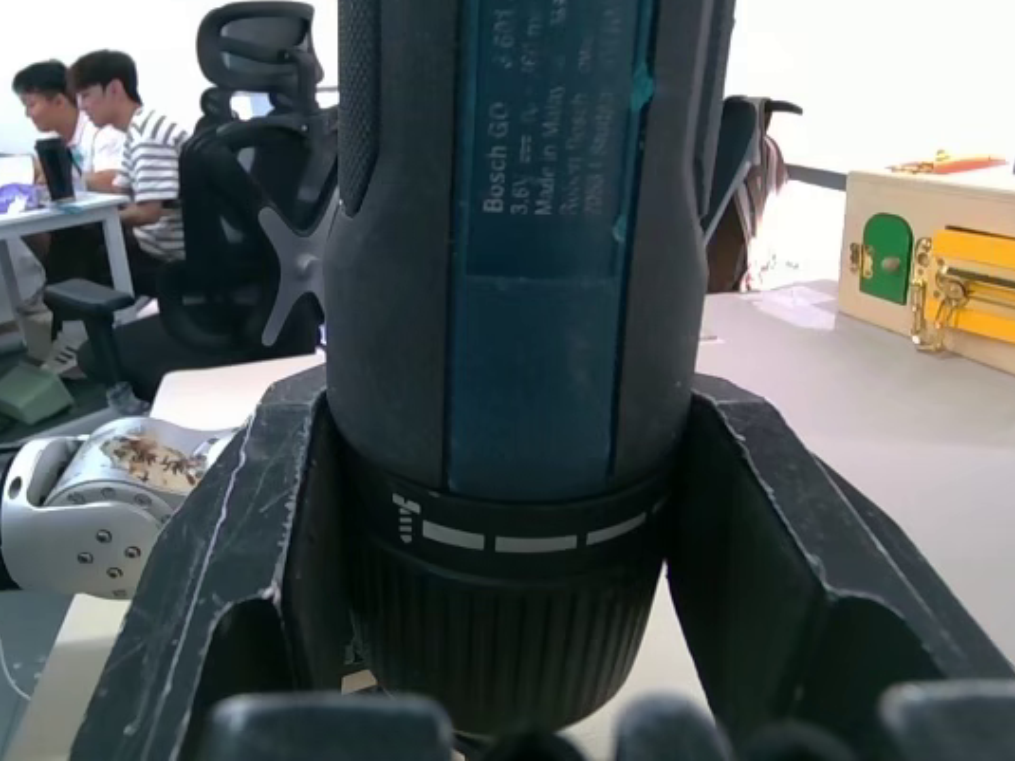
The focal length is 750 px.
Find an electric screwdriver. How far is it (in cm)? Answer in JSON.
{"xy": [534, 6], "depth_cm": 5.8}
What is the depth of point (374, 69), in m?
0.06
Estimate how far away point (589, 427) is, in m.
0.07
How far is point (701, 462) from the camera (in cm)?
7.5
